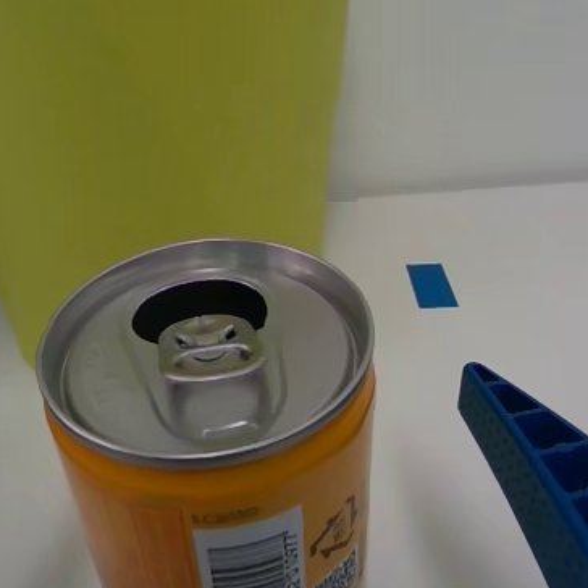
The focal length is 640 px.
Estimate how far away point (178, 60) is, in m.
0.193
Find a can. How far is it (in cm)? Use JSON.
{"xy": [214, 446], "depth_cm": 7.8}
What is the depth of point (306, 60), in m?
0.222
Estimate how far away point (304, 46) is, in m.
0.218
